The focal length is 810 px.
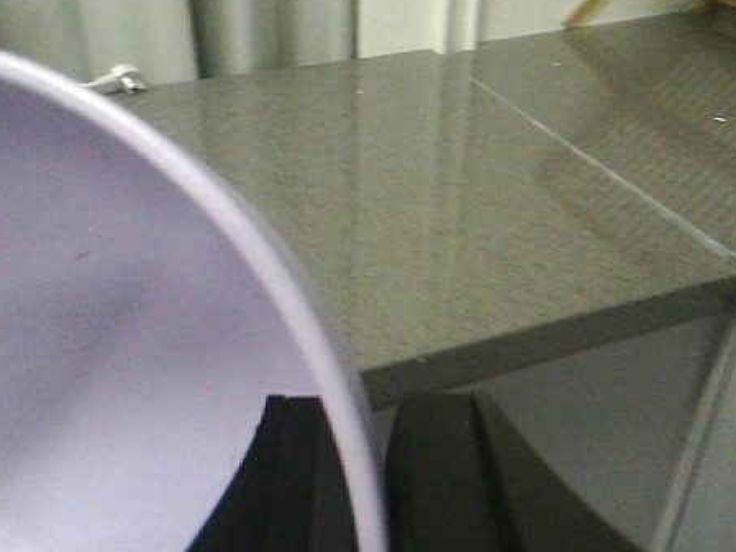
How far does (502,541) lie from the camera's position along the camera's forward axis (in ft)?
0.28

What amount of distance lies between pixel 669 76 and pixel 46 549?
1054 mm

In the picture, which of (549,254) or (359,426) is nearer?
(359,426)

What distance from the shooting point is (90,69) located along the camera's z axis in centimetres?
102.2

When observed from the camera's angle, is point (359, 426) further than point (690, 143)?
No

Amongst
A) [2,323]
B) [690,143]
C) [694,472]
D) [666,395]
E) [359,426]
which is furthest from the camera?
[690,143]

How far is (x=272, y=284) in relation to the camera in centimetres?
9.5

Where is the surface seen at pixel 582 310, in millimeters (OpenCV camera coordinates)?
(170, 27, 641)

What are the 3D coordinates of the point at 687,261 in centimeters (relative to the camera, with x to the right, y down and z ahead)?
(27.4, -1.3, 69.5)

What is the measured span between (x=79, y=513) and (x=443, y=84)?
0.94m

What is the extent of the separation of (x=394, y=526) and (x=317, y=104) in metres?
0.94

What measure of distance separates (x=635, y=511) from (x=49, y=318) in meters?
0.82

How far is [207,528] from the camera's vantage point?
8.3 cm

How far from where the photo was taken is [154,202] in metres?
0.14

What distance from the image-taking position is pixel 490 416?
0.347ft

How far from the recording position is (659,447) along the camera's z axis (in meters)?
0.81

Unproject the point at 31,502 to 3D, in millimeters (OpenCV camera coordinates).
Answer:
(-67, 45, 166)

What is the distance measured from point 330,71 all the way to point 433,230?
43.8cm

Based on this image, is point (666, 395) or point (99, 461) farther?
point (666, 395)

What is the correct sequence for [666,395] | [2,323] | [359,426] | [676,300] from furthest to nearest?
[666,395], [676,300], [2,323], [359,426]

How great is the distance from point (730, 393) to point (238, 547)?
2.478 feet

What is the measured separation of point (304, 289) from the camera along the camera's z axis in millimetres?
97

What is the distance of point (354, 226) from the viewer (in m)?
0.75
